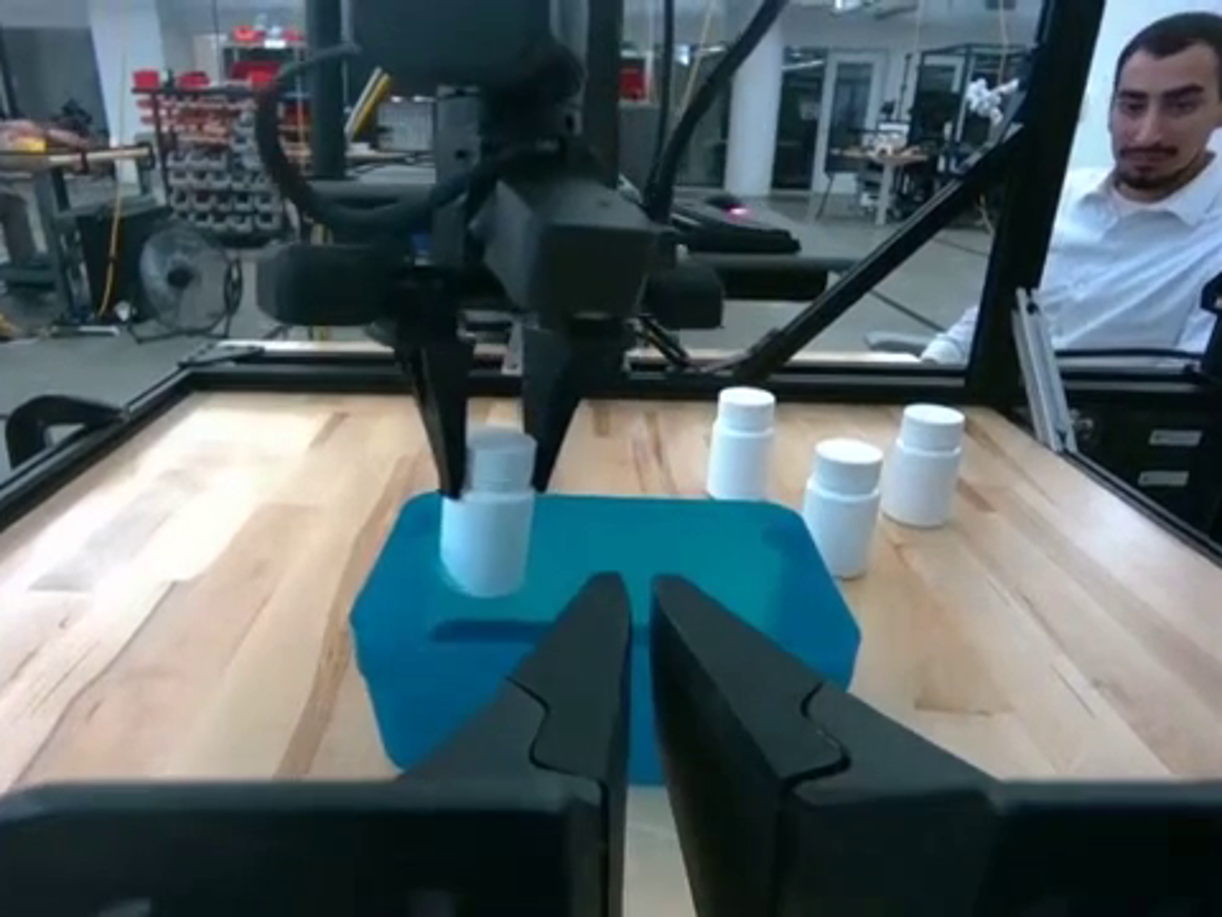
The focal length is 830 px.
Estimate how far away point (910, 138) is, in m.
3.923
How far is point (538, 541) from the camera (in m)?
0.413
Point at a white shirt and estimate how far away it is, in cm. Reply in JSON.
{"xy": [1136, 253], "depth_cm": 112.5}
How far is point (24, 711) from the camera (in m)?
0.366
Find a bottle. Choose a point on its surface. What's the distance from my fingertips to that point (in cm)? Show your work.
Where the fingertips would meet: at (640, 612), depth ≈ 11.0 cm
Bottle: at (843, 485), depth ≈ 45.4 cm
Ahead = object depth − fingertip depth = 45.4 − 11.0 = 34.4 cm
Right of the fingertips ≈ 14.4 cm
Down from the fingertips ≈ -0.9 cm
Straight-line distance = √(ahead² + right² + down²) = √(34.4² + 14.4² + (-0.9)²) = 37.3 cm
